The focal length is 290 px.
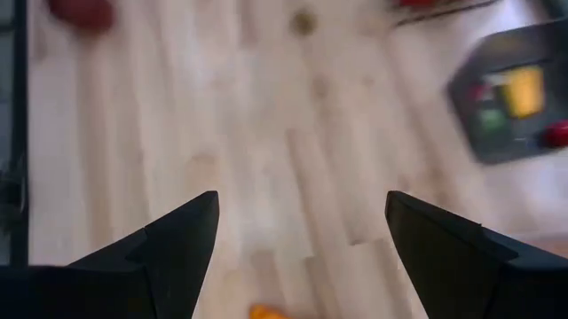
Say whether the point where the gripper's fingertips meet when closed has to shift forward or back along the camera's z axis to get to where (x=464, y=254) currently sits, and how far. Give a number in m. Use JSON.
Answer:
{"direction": "back", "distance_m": 0.041}

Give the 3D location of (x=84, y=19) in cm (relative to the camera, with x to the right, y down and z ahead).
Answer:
(-25.4, -17.8, 36.7)

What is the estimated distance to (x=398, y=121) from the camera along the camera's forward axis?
37.0 centimetres

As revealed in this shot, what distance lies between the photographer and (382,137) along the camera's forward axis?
1.194 ft

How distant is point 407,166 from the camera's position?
354 millimetres

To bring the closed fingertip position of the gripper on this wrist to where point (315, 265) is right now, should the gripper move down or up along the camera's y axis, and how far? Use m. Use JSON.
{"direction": "down", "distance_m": 0.102}

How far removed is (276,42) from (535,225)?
392 millimetres

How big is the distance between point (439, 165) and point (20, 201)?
0.51 meters

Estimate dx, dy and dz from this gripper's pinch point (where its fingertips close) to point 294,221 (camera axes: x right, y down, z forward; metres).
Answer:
(0.002, 0.055, 0.228)

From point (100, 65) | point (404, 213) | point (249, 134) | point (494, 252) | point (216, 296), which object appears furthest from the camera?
point (100, 65)

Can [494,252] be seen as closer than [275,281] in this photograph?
Yes

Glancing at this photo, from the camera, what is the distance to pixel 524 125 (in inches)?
14.38

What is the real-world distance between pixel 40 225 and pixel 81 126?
127 millimetres

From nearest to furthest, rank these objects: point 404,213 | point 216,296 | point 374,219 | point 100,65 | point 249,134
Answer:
point 404,213 → point 216,296 → point 374,219 → point 249,134 → point 100,65

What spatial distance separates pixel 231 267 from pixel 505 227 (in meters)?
0.32

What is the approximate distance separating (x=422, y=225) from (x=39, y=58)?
511 millimetres

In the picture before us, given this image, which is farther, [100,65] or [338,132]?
[100,65]

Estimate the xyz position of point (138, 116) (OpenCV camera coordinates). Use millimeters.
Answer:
(-185, -53, 372)

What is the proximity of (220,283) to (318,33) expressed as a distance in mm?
346

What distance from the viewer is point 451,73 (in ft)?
1.27

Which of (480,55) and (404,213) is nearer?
(404,213)

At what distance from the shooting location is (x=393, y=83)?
38.4cm

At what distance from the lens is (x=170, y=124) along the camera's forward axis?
1.210 feet

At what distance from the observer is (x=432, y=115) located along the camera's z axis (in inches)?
14.63

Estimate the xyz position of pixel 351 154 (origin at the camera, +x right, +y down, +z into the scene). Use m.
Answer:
(0.085, -0.004, 0.358)

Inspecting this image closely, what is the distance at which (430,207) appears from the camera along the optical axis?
89 millimetres

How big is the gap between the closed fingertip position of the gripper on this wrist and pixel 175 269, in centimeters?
5.4
